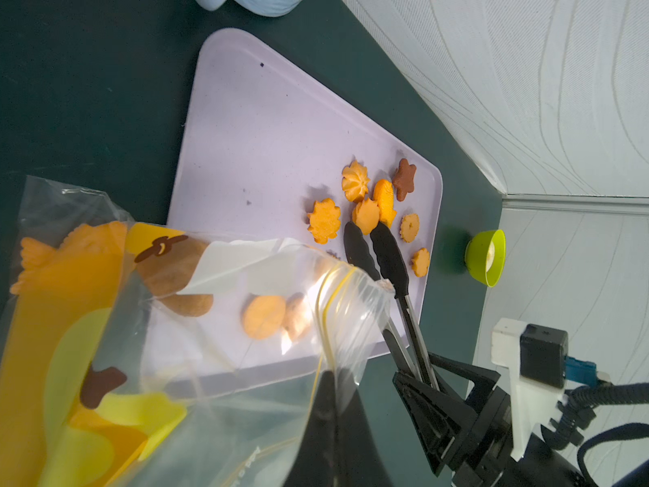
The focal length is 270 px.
Is point (359, 95) out past 0.2 m from the camera? Answer yes or no. Answer: Yes.
Estimate the camera's range to point (320, 16). Answer: In camera coordinates, point (320, 16) has a depth of 0.257 m.
In terms of distance from the camera, does point (205, 106) exceed point (387, 301)? Answer yes or no. Answer: Yes.
Could you estimate how far point (344, 188) is from the camera? Answer: The distance between the lens and point (344, 188) is 0.303 m.
Point (347, 59) — depth? Answer: Relative to the camera, point (347, 59) sits at a depth of 0.286 m.
